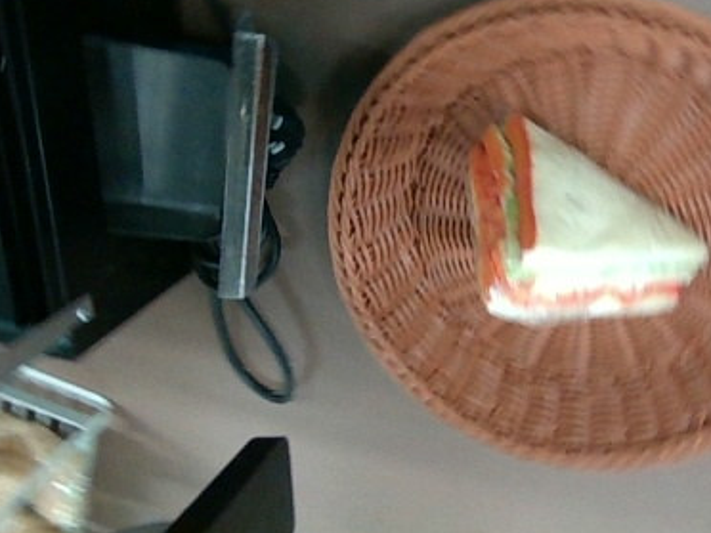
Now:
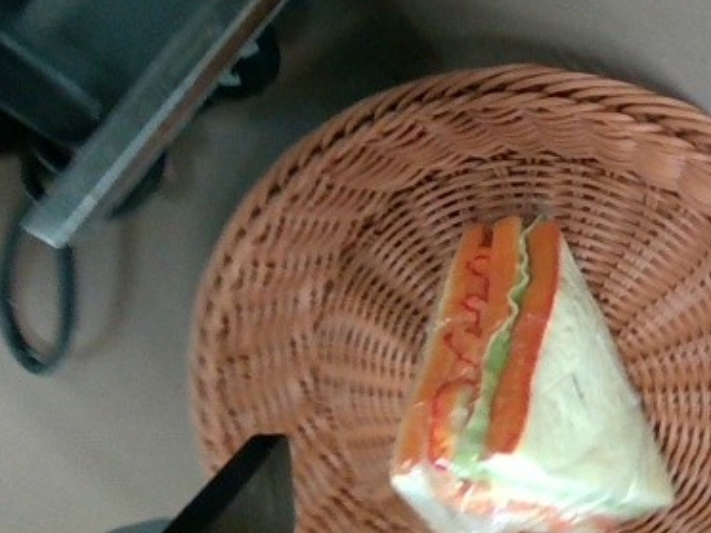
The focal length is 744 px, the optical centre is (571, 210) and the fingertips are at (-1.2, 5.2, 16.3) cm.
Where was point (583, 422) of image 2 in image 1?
[589, 222]
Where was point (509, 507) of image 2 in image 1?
[580, 298]
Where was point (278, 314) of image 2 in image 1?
[395, 276]
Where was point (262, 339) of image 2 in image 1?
[395, 296]
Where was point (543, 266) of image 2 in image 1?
[518, 142]
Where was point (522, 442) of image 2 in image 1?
[539, 243]
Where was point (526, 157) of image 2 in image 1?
[480, 83]
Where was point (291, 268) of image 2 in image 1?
[384, 241]
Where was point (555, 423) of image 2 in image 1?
[564, 228]
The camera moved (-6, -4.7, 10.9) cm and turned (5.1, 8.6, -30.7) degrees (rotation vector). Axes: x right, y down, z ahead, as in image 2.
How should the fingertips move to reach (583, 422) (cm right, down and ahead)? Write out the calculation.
Same point in image 1: (589, 222)
Lens distortion: small
Without the rotation = (589, 222) rotated by (-5.1, -8.6, 30.7) degrees = (456, 264)
Parallax in y = 264 - 422 = -158 px
Pixels from centre = 264 - 210 = 54 px
Depth = (focal length * move down - pixels from centre * move ahead) / parallax = (744 * (-4.7) - 54 * 10.9) / (-158) = (-3496.8 - 588.6) / (-158) = -4085.4 / (-158) = 25.9 cm
Right of the camera = (x - centre x) * depth / focal length = (583 - 571) * 25.9 / 744 = 0.4 cm
Down from the camera = (y - centre y) * depth / focal length = (422 - 210) * 25.9 / 744 = 7.4 cm
Offset = (right, down, depth) - fingertips = (0.4, 7.4, 25.9) - (-1.2, 5.2, 16.3) = (1.6, 2.2, 9.6) cm
Between the fingers? no
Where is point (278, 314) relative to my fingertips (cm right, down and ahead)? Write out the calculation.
Same point in image 1: (395, 276)
Lens distortion: small
Without the rotation = (395, 276) rotated by (-5.1, -8.6, 30.7) degrees = (248, 210)
Parallax in y = 210 - 314 = -104 px
Pixels from centre = 210 - 210 = 0 px
Depth = (focal length * move down - pixels from centre * move ahead) / parallax = (744 * (-4.7) - 0 * 10.9) / (-104) = (-3496.8 - 0) / (-104) = -3496.8 / (-104) = 33.6 cm
Right of the camera = (x - centre x) * depth / focal length = (278 - 571) * 33.6 / 744 = -13.2 cm
Down from the camera = (y - centre y) * depth / focal length = (314 - 210) * 33.6 / 744 = 4.7 cm
Offset = (right, down, depth) - fingertips = (-13.2, 4.7, 33.6) - (-1.2, 5.2, 16.3) = (-12.0, -0.5, 17.3) cm
Between the fingers? no
